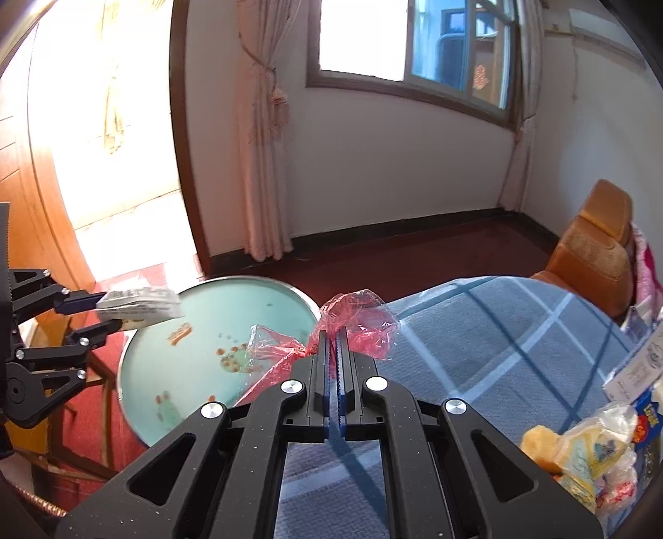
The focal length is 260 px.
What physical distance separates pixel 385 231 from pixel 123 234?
214.7 centimetres

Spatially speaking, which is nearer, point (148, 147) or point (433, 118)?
point (433, 118)

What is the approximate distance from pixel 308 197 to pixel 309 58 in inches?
26.93

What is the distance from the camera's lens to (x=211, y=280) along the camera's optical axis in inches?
11.44

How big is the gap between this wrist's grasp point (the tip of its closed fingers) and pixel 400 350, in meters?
0.109

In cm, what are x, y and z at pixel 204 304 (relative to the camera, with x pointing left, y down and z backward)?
(15.6, 4.1, -29.5)

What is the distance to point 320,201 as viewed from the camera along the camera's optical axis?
1.267 metres

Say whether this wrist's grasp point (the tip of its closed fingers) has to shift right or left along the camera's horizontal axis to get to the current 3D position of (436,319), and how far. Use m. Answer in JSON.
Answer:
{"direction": "right", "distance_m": 0.109}

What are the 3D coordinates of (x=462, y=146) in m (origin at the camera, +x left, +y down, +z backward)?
(-0.919, -0.861, -1.420)

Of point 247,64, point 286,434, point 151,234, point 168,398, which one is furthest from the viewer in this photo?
point 151,234

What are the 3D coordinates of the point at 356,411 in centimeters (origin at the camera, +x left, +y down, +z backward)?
(-0.9, 4.3, -7.0)

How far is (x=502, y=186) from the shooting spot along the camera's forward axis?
6.087 feet

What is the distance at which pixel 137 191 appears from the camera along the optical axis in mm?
2037

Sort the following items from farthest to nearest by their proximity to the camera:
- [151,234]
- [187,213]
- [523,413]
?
[151,234] → [187,213] → [523,413]

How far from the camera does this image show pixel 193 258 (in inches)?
54.19

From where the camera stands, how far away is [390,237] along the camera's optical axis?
1607 millimetres

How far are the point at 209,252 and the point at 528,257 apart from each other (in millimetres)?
2189

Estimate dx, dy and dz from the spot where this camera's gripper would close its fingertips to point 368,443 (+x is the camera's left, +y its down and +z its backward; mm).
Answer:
(-27, 83, -19)

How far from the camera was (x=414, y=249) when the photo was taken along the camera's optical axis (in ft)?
5.000

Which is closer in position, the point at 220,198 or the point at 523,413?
the point at 523,413

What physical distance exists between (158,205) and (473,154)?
281.3cm

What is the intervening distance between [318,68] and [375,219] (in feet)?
3.020

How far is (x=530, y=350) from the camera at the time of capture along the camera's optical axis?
0.209 m

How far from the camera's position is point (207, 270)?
119.7 centimetres

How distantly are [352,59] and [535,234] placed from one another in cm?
224.3

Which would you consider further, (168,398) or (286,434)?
(168,398)

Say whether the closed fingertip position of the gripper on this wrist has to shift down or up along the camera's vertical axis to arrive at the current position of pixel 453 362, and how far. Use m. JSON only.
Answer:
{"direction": "down", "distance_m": 0.046}
